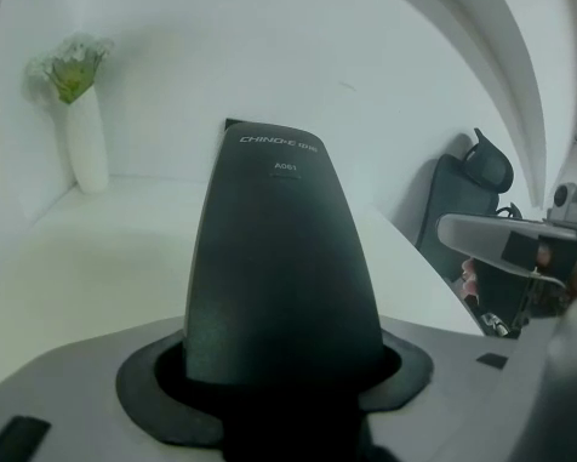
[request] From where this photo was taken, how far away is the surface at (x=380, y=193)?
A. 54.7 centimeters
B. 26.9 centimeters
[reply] A
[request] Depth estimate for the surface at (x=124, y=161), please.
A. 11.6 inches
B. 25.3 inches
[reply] A
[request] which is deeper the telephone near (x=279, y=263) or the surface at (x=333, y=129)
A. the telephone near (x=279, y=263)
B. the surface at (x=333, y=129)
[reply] B
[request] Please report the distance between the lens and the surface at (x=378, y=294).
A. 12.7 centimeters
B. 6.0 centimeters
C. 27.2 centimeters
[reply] C
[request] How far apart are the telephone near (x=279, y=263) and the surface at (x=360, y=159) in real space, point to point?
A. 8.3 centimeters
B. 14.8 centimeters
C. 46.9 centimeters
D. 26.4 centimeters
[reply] C
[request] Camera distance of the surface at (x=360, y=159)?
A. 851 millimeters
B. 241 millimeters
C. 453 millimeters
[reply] C
